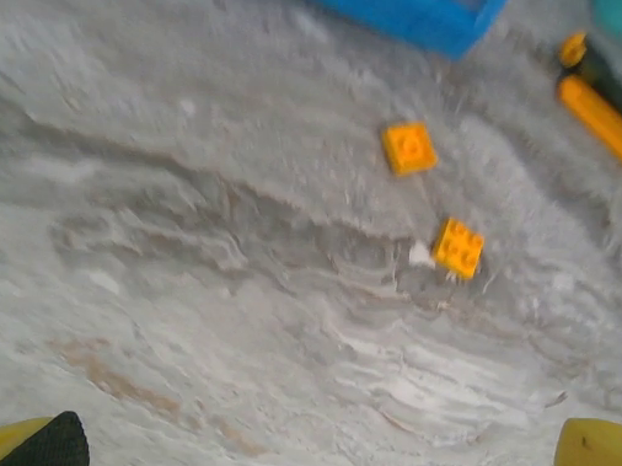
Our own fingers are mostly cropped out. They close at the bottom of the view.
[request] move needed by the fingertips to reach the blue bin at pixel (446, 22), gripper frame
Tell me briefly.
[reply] That's 8.7 cm right, 7.9 cm up and 29.0 cm forward.
